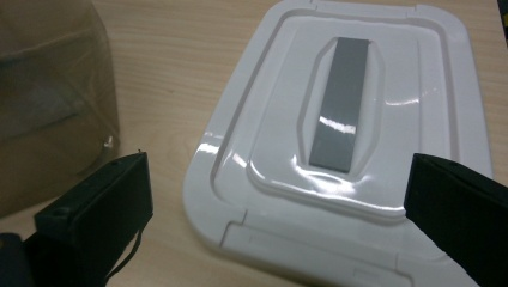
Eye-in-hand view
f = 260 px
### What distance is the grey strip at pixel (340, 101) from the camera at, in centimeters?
18.7 cm

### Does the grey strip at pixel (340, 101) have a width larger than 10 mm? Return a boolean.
true

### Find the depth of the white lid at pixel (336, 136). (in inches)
6.7 in

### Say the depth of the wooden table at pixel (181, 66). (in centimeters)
23.4 cm

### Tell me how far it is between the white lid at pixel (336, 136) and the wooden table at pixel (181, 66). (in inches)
5.9 in

